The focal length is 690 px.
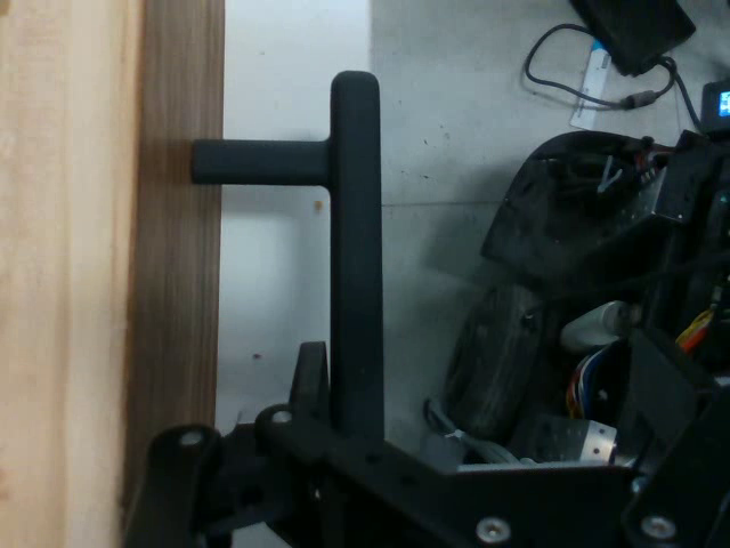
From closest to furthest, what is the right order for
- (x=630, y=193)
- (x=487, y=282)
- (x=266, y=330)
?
(x=266, y=330)
(x=630, y=193)
(x=487, y=282)

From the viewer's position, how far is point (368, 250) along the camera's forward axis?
0.179 meters

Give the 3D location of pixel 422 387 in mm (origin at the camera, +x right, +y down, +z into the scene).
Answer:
(61, 123, 743)

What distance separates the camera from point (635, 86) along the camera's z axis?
2.745 ft

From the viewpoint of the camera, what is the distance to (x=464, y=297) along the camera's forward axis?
768 millimetres

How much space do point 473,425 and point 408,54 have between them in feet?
1.444

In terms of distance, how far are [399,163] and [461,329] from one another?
0.202 m

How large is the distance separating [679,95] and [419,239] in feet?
1.218

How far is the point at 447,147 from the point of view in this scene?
799 millimetres

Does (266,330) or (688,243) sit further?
(688,243)

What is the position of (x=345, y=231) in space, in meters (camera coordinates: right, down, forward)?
(-0.005, -0.011, 0.178)

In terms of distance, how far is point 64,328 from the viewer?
0.115 m

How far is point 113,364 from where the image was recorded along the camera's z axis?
0.378 ft

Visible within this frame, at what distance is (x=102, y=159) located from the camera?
0.385 feet

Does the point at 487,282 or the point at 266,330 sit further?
the point at 487,282

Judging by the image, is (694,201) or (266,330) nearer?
(266,330)

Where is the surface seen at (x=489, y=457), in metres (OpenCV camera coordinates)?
(0.110, 0.163, 0.613)

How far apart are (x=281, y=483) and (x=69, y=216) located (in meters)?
0.060

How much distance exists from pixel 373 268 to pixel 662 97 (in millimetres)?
779

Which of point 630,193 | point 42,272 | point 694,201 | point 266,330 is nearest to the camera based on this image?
point 42,272

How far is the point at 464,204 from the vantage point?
789 millimetres

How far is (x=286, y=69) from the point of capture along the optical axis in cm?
27.3

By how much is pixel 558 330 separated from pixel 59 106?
57.1 cm
